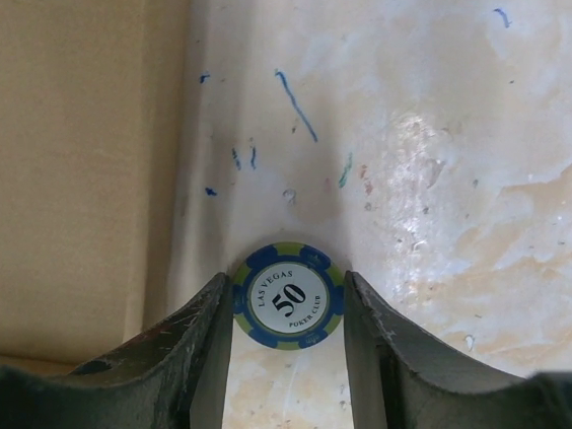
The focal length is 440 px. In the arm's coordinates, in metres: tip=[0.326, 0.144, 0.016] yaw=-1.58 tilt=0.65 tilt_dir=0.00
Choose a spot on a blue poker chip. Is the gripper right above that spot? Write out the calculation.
Blue poker chip: pixel (288, 279)
Spot straight below the gripper: (290, 281)
Error right in the picture ≈ -0.001 m
Error up in the picture ≈ 0.001 m
Picture right, in the arm's axes = (cos(yaw), sin(yaw)) = (cos(-1.58), sin(-1.58)) = (-0.009, -1.000)
Picture up, in the arm's axes = (-sin(yaw), cos(yaw)) = (1.000, -0.009)
Move = error right × picture right + error up × picture up = -0.001 × (-0.009, -1.000) + 0.001 × (1.000, -0.009) = (0.001, 0.001) m
Target = tip + move = (0.326, 0.144) + (0.001, 0.001) = (0.327, 0.145) m
Length of the move = √(0.001² + 0.001²) = 0.001 m
Lined up (within 0.02 m)? 0.001 < 0.02, so yes
